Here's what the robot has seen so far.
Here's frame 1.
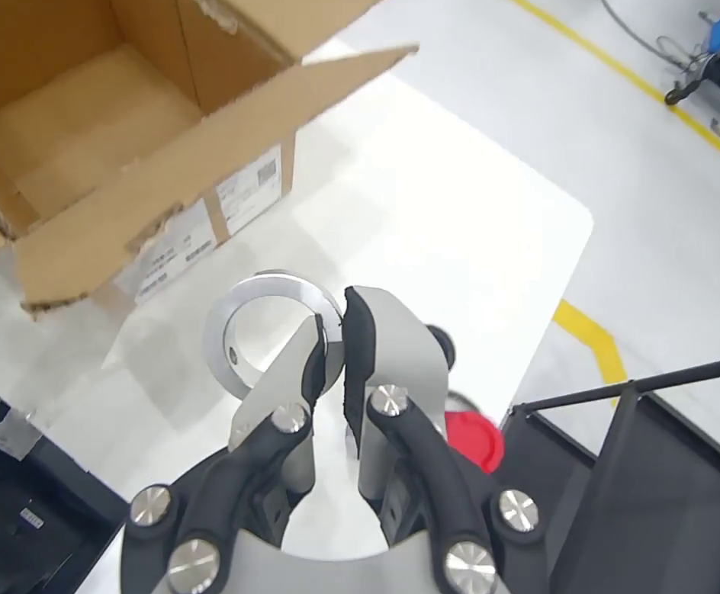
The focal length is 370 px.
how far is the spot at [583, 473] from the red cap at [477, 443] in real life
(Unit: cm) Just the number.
109.0
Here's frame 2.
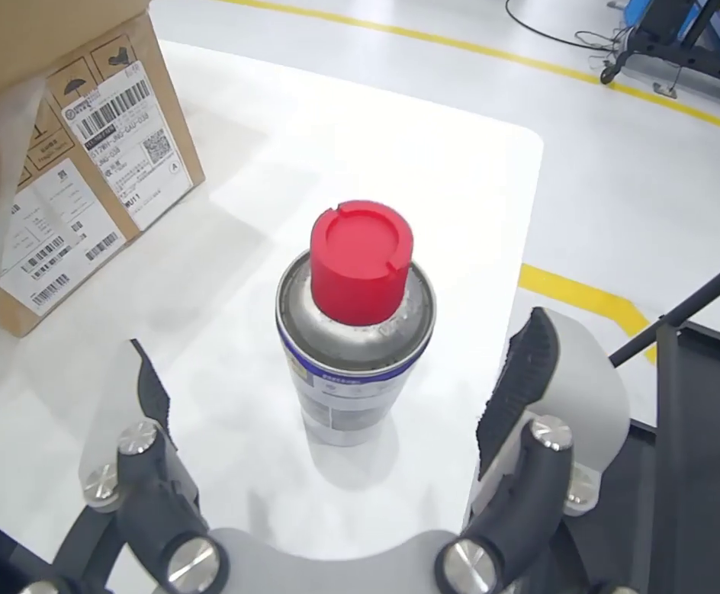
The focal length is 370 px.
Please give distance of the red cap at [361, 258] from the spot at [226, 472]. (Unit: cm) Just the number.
21.4
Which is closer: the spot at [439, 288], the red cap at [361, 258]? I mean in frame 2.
red cap at [361, 258]
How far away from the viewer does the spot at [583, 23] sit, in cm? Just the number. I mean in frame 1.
188.5
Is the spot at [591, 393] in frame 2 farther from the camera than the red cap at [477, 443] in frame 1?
No.
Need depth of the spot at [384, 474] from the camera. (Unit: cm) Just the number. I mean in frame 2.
25.3
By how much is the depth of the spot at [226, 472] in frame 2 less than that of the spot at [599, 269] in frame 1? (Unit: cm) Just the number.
107.7
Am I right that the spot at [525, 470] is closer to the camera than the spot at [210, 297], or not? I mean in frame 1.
No.
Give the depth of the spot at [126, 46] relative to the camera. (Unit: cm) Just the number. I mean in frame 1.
44.5
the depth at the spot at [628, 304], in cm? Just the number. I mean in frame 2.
112.8
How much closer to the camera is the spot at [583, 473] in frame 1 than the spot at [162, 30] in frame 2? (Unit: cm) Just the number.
98.0
